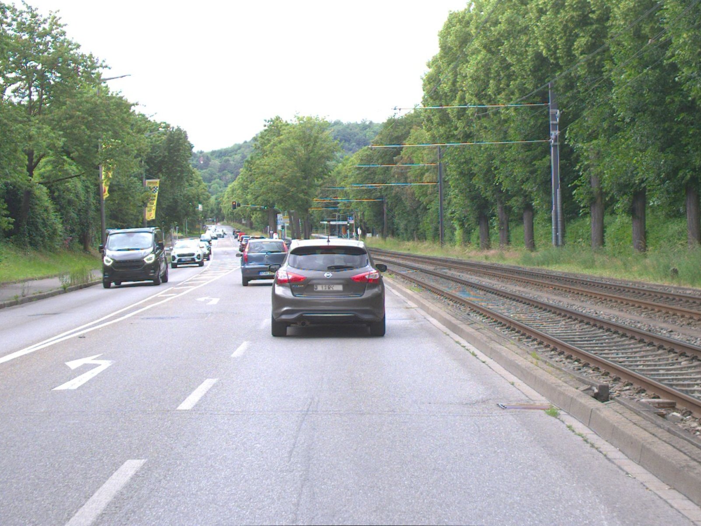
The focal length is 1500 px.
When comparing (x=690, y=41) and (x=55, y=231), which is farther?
(x=55, y=231)

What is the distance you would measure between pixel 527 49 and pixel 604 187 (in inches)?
277

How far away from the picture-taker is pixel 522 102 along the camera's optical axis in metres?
74.0

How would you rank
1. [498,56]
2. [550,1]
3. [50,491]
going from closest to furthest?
[50,491] → [550,1] → [498,56]

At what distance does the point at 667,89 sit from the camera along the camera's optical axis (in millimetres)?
50028

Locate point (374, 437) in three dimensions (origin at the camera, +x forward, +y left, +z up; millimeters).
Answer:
(11346, -184, -1311)

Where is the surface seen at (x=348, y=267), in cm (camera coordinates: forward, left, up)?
(2227, 3, -7)

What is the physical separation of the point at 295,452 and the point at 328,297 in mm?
11692

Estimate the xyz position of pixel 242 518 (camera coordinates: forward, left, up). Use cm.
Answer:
(808, 58, -137)

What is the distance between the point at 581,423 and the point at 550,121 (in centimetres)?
6142

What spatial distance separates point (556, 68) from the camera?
66328mm

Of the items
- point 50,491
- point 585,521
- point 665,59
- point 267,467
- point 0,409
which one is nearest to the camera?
point 585,521

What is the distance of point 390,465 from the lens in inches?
393

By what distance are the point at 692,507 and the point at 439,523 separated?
1.57 metres

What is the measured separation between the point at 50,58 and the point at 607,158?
87.6 ft

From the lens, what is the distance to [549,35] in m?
66.4

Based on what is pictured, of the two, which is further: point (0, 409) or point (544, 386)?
point (544, 386)

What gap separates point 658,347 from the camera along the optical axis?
70.9 feet

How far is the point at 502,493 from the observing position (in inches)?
354

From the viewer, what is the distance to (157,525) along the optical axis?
26.0 ft

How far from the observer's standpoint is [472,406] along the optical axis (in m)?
13.6

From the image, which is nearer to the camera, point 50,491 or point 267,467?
point 50,491

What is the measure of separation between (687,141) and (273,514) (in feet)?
146
